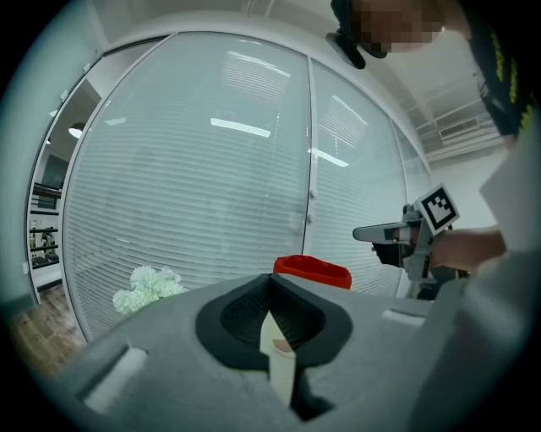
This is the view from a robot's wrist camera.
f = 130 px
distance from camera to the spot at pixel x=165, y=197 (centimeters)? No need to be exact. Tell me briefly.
Along the camera's viewing axis, the spot at pixel x=165, y=197 is 33 cm out.
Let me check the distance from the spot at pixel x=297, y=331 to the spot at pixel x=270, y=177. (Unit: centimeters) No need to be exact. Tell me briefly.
From the spot at pixel x=297, y=331 to the spot at pixel x=270, y=177 it is 43 cm.
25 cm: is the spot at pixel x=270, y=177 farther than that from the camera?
yep
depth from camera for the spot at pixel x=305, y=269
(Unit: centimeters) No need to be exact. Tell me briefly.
In camera coordinates, the spot at pixel x=305, y=269 has a depth of 36 cm.
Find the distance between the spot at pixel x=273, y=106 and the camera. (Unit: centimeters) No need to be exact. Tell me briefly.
Seen from the camera, the spot at pixel x=273, y=106 lies at a depth of 47 cm.
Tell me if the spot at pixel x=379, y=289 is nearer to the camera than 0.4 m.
nope
